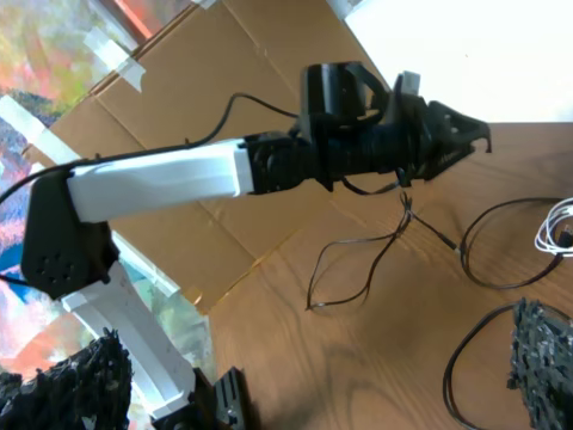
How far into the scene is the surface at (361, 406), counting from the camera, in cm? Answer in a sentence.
In this image, the depth of the surface at (361, 406) is roughly 50.3cm.
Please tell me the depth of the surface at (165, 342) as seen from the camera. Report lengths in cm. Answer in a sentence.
Looking through the camera, the surface at (165, 342) is about 47.9cm away.
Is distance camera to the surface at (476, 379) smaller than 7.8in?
no
